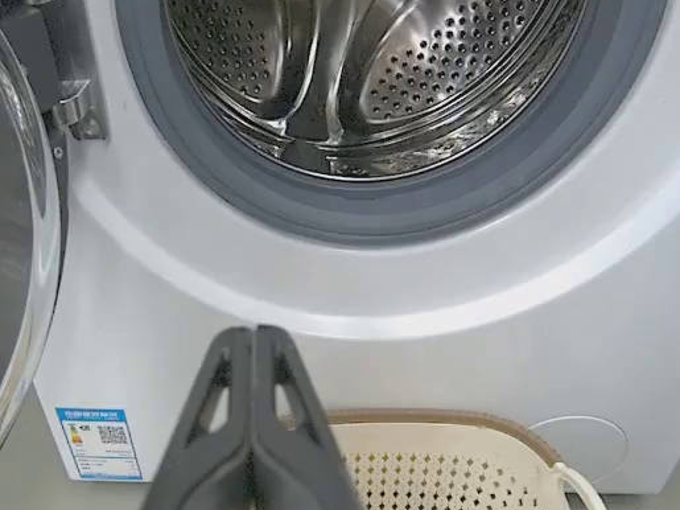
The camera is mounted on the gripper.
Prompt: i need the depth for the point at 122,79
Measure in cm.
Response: About 44 cm

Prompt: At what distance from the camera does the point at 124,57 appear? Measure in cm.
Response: About 43 cm

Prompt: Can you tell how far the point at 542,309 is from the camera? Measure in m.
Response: About 0.52 m

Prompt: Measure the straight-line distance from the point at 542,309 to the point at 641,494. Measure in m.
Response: About 0.32 m

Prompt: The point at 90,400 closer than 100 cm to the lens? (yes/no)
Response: Yes

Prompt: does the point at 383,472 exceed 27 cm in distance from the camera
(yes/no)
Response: Yes

